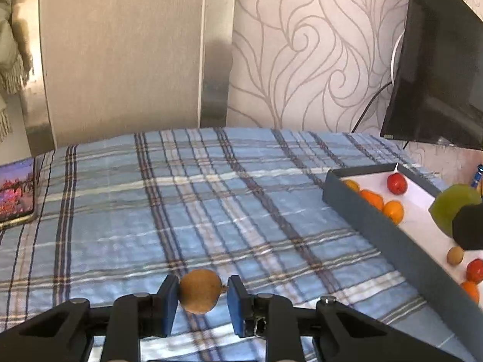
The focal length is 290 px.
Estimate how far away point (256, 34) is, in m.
0.503
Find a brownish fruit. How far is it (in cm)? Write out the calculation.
Location: (200, 287)
Opposite edges: (200, 269), (200, 313)
Apparent span = 313 - 269 = 44 px
Real span ~ 2.3 cm
Depth = focal length * real span / apparent span = 290 * 2.3 / 44 = 15.2 cm
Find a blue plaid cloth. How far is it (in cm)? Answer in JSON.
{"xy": [130, 211], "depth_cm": 31.2}
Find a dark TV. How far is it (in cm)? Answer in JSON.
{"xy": [435, 110], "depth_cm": 63.1}
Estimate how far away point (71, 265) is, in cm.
24.2
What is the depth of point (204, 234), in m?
0.288
